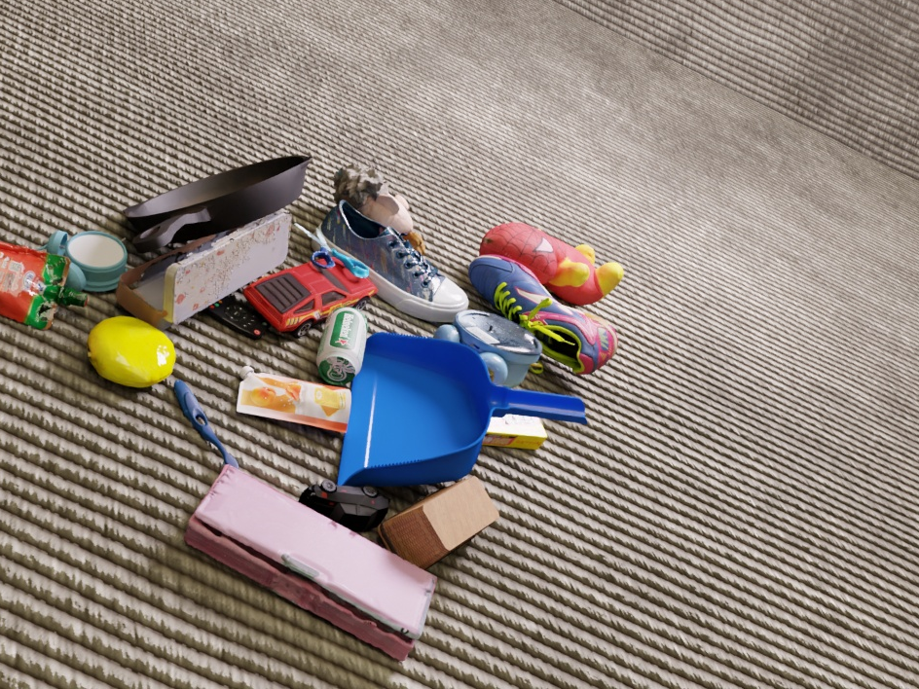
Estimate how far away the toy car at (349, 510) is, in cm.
87.9
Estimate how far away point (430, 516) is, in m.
0.861
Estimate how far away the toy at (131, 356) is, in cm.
93.3
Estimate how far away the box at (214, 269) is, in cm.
104.0
